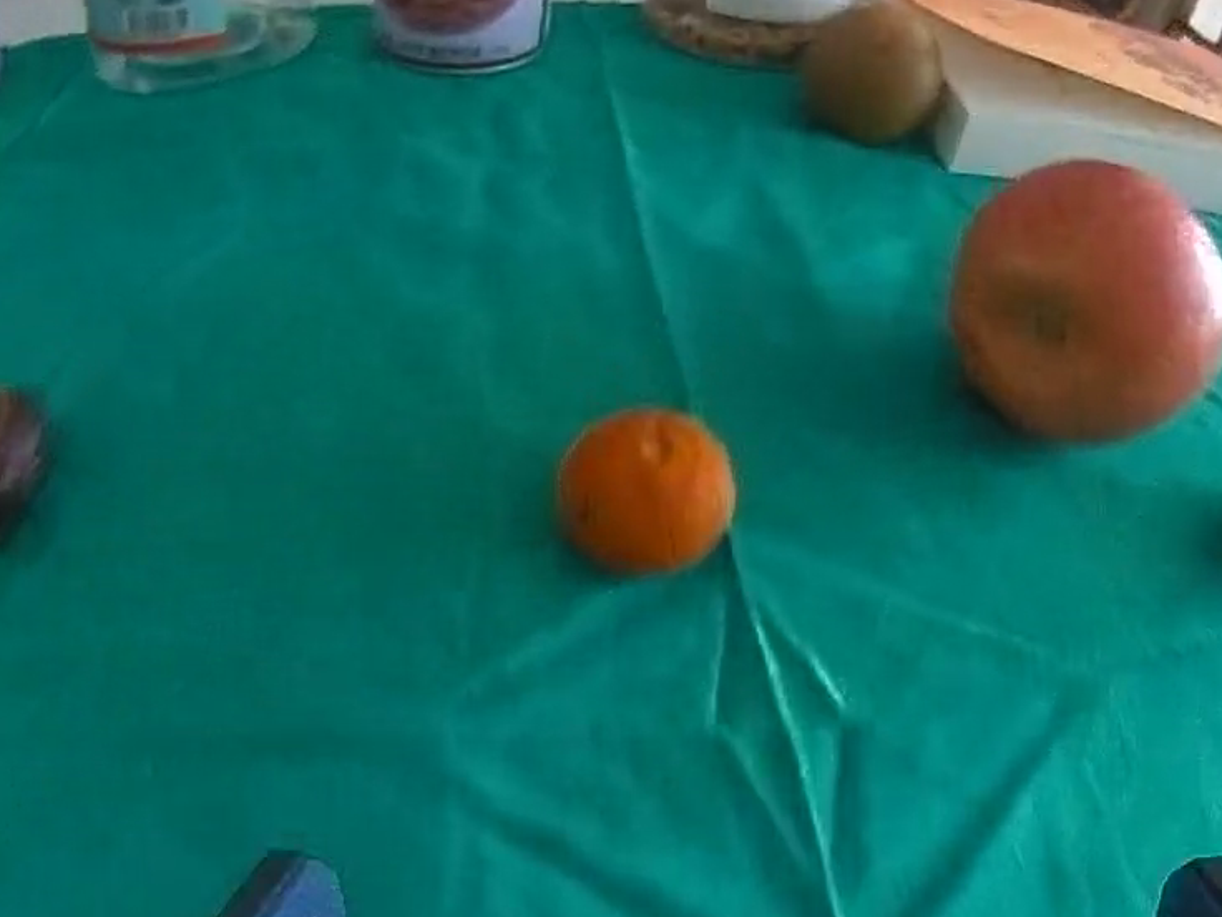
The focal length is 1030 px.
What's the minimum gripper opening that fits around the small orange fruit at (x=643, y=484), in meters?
0.03
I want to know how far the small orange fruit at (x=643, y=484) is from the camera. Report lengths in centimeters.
18
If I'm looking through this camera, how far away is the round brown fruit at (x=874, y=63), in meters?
0.30
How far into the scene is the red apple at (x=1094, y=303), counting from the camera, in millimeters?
205
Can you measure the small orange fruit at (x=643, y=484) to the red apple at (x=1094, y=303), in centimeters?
10
